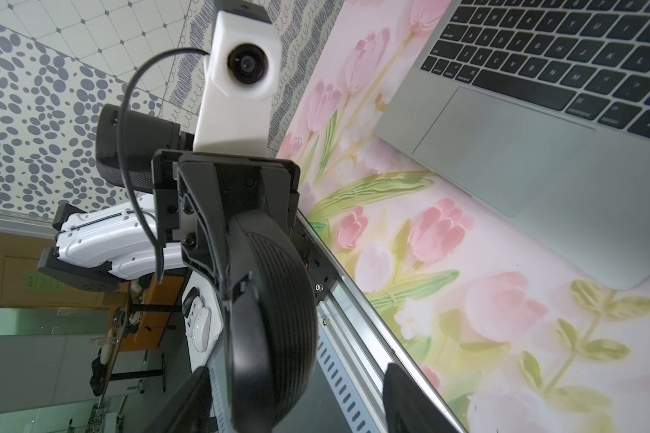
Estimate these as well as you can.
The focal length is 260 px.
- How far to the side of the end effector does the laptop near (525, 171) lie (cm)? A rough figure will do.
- Roughly 21 centimetres to the right for the laptop near (525, 171).
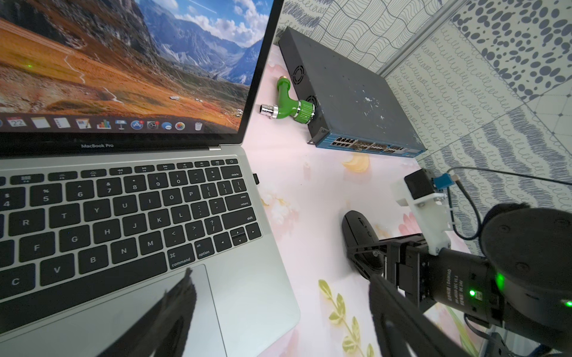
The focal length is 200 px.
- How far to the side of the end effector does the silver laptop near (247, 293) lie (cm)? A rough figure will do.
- Roughly 4 centimetres to the left for the silver laptop near (247, 293).
